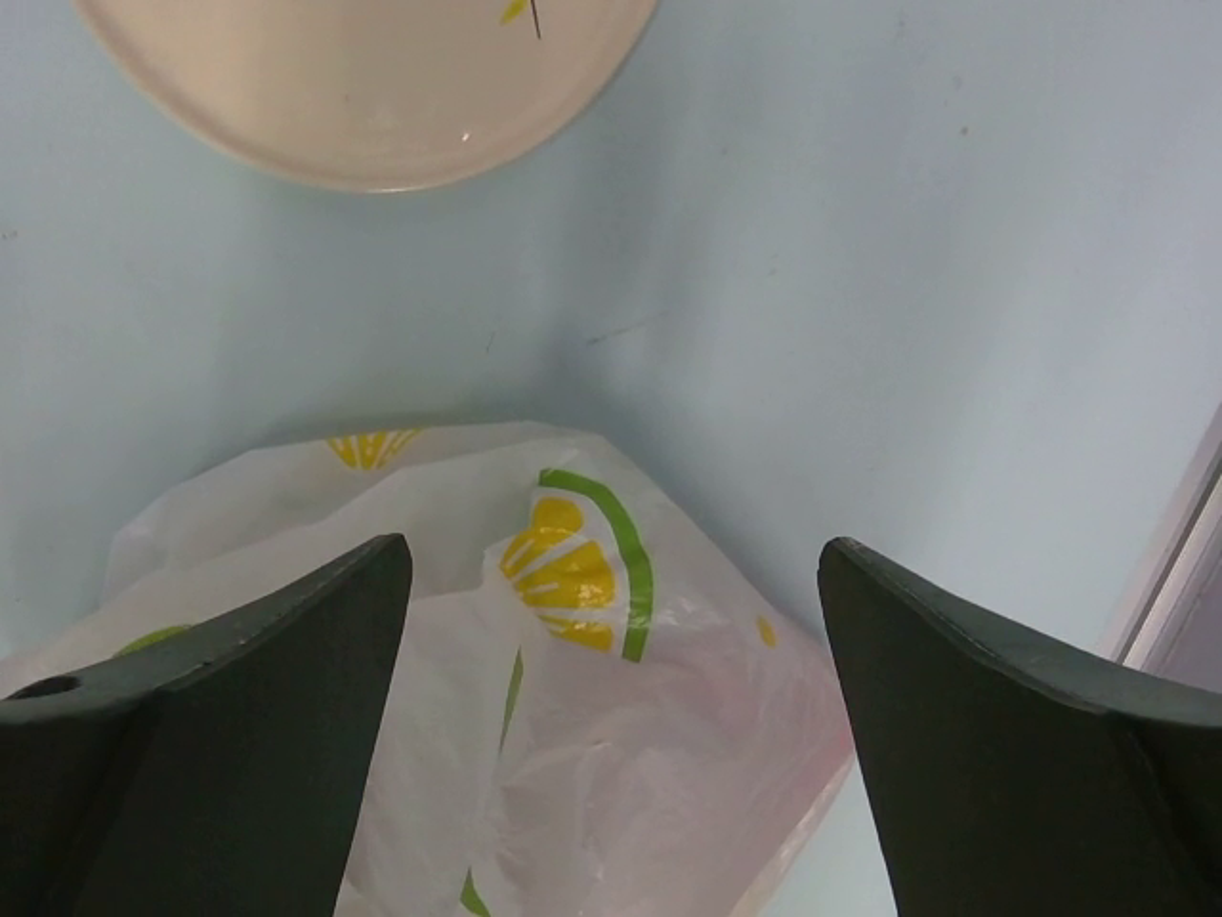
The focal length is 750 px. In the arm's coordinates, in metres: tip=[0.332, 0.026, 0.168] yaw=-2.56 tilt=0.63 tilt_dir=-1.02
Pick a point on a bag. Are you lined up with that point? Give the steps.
Bag: pixel (613, 740)
Where the gripper would land if it went straight down: (607, 408)
Error right in the image ≈ 0.000 m
Error up in the image ≈ -0.072 m
Image right, in the arm's axes = (cos(yaw), sin(yaw)) = (cos(-2.56), sin(-2.56)) = (-0.836, -0.549)
Image up, in the arm's axes = (-sin(yaw), cos(yaw)) = (0.549, -0.836)
Move = error right * image right + error up * image up = 0.000 * (-0.836, -0.549) + (-0.072) * (0.549, -0.836) = (-0.040, 0.060) m
New position = tip + move = (0.332, 0.026) + (-0.040, 0.060) = (0.292, 0.086) m
Distance to move = sqrt((-0.040)^2 + 0.060^2) = 0.072 m
Lined up (within 0.02 m)? 0.072 >= 0.02, so no
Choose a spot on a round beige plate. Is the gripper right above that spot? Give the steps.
Round beige plate: pixel (337, 94)
Where the gripper would land if it went straight down: (607, 408)
Error right in the image ≈ -0.093 m
Error up in the image ≈ 0.112 m
Image right, in the arm's axes = (cos(yaw), sin(yaw)) = (cos(-2.56), sin(-2.56)) = (-0.836, -0.549)
Image up, in the arm's axes = (-sin(yaw), cos(yaw)) = (0.549, -0.836)
Move = error right * image right + error up * image up = -0.093 * (-0.836, -0.549) + 0.112 * (0.549, -0.836) = (0.139, -0.043) m
New position = tip + move = (0.332, 0.026) + (0.139, -0.043) = (0.471, -0.017) m
Distance to move = sqrt(0.139^2 + (-0.043)^2) = 0.145 m
Lined up (within 0.02 m)? 0.145 >= 0.02, so no
